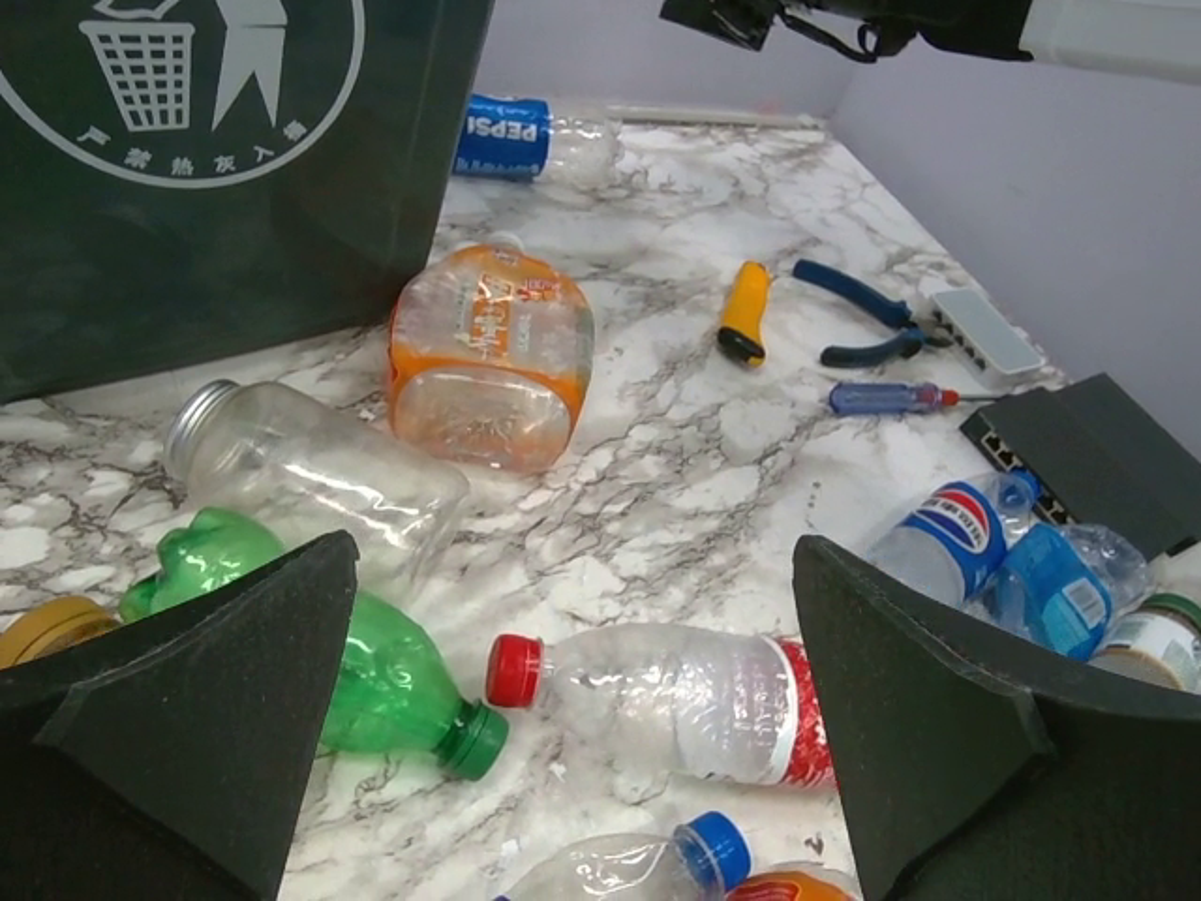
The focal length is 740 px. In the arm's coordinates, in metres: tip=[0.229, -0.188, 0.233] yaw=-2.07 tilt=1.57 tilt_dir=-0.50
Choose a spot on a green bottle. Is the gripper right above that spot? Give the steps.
Green bottle: pixel (398, 702)
Where the gripper would land: (438, 823)
Gap right in the picture ≈ -0.026 m
Gap up in the picture ≈ 0.033 m
Picture right, in the arm's axes = (cos(yaw), sin(yaw)) = (cos(-2.07), sin(-2.07)) = (-0.479, -0.878)
Picture up, in the arm's axes = (-sin(yaw), cos(yaw)) = (0.878, -0.479)
Move = gap right × picture right + gap up × picture up = -0.026 × (-0.479, -0.878) + 0.033 × (0.878, -0.479) = (0.041, 0.007) m
Target = tip + move = (0.229, -0.188) + (0.041, 0.007) = (0.270, -0.181) m
Distance to move = √(0.041² + 0.007²) = 0.042 m
Lined up (within 0.02 m)? 0.042 ≥ 0.02, so no
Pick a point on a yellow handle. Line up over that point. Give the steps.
Yellow handle: pixel (740, 338)
Where the gripper would land: (438, 823)
Gap right in the picture ≈ 0.168 m
Gap up in the picture ≈ 0.334 m
Picture right, in the arm's axes = (cos(yaw), sin(yaw)) = (cos(-2.07), sin(-2.07)) = (-0.479, -0.878)
Picture up, in the arm's axes = (-sin(yaw), cos(yaw)) = (0.878, -0.479)
Move = gap right × picture right + gap up × picture up = 0.168 × (-0.479, -0.878) + 0.334 × (0.878, -0.479) = (0.213, -0.307) m
Target = tip + move = (0.229, -0.188) + (0.213, -0.307) = (0.442, -0.495) m
Distance to move = √(0.213² + (-0.307)²) = 0.374 m
Lined up before the move (within 0.02 m)? 0.374 ≥ 0.02, so no
